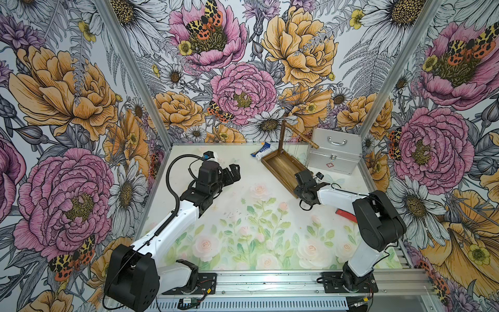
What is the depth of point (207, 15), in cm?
76.8
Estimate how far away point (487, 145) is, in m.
0.571
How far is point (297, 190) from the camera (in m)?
0.898
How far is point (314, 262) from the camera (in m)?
0.808
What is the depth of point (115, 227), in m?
0.801
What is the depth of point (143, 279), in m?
0.396
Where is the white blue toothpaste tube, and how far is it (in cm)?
(263, 151), 115.8 cm
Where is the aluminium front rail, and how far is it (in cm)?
(263, 284), 76.9 cm
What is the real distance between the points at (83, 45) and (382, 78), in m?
1.220
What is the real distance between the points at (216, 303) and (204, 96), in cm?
91.4
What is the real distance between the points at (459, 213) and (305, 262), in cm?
54.9
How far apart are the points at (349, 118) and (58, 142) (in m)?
1.265
